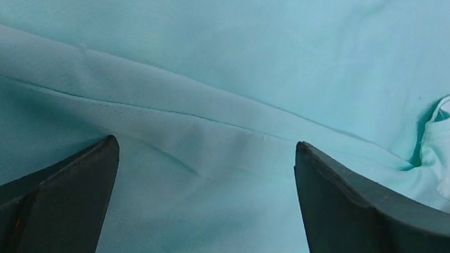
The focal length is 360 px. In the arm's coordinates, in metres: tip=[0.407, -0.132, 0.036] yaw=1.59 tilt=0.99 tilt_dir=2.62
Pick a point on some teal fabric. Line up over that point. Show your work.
Teal fabric: pixel (214, 26)
Spot straight below the gripper: (177, 140)
Gap right in the picture ≈ 0.022 m
Gap up in the picture ≈ 0.055 m
Picture right, in the arm's axes = (cos(yaw), sin(yaw)) = (cos(1.59), sin(1.59)) = (-0.019, 1.000)
Picture up, in the arm's axes = (-sin(yaw), cos(yaw)) = (-1.000, -0.019)
Move = gap right · picture right + gap up · picture up = 0.022 · (-0.019, 1.000) + 0.055 · (-1.000, -0.019) = (-0.055, 0.021) m
Target = tip + move = (0.407, -0.132) + (-0.055, 0.021) = (0.352, -0.111) m
Distance to move = √((-0.055)² + 0.021²) = 0.059 m
Lined up before moving (within 0.02 m)? 0.059 ≥ 0.02, so no
